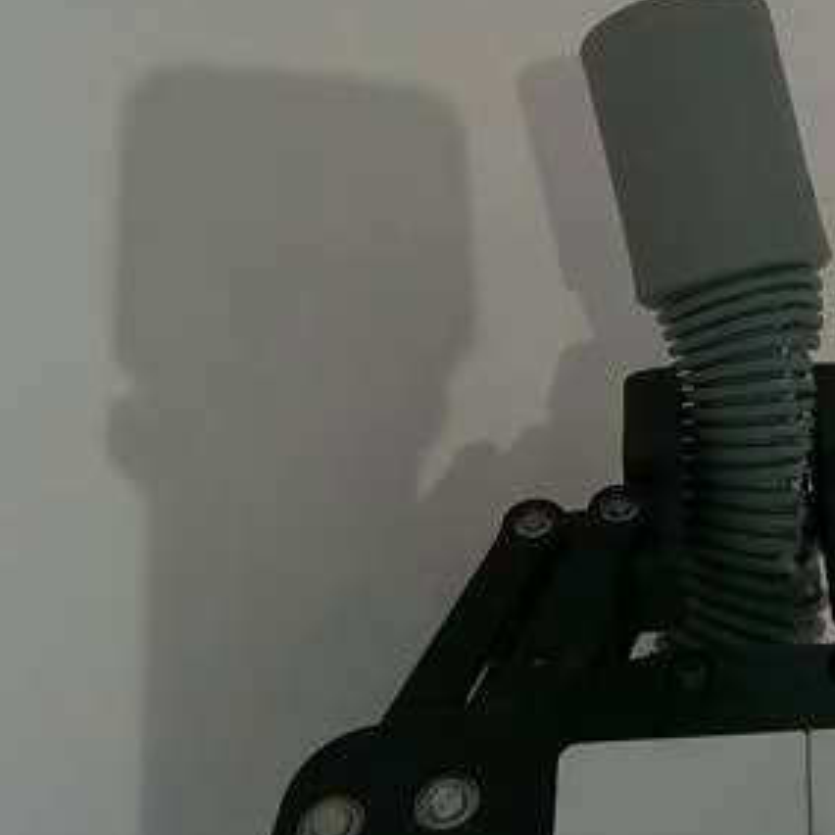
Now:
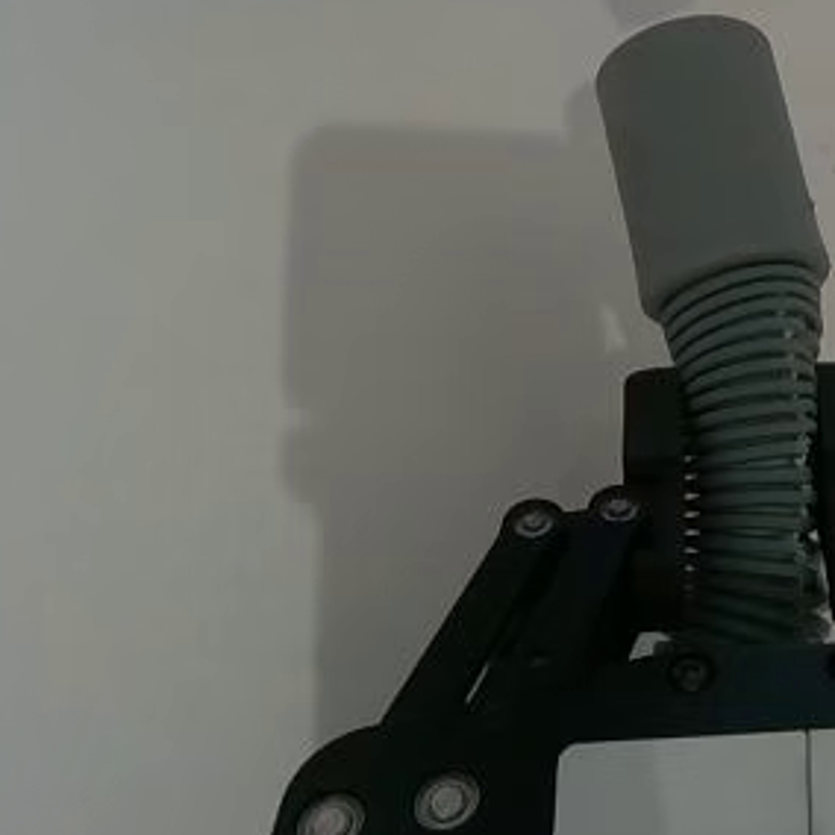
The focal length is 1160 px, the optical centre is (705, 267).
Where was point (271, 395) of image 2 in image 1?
[298, 387]
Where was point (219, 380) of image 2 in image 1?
[247, 366]
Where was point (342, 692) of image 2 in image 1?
[347, 699]
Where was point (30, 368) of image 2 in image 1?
[63, 333]
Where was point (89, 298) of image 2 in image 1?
[126, 266]
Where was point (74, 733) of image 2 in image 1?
[85, 719]
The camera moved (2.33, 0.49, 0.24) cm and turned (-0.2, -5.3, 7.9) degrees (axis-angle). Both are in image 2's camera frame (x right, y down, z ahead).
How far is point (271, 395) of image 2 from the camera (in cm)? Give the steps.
Match in image 1: (298, 387)
Lens distortion: small
Corrected for the turn = (298, 387) rotated by (0.2, 5.3, -7.9) degrees = (434, 426)
Shift in x = 434 - 271 = 163 px
Pixels from centre = 434 - 705 = -271 px
Depth = (focal length * move right - pixels from centre * move ahead) / shift = (1160 * 2.33 - (-271) * 0.24) / 163 = (2702.8 - (-65.04)) / 163 = 2767.84 / 163 = 17.0 cm
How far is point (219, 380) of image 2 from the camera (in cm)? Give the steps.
Match in image 1: (247, 366)
Lens distortion: small
Corrected for the turn = (247, 366) rotated by (0.2, 5.3, -7.9) degrees = (384, 412)
Shift in x = 384 - 219 = 165 px
Pixels from centre = 384 - 705 = -321 px
Depth = (focal length * move right - pixels from centre * move ahead) / shift = (1160 * 2.33 - (-321) * 0.24) / 165 = (2702.8 - (-77.04)) / 165 = 2779.84 / 165 = 16.8 cm
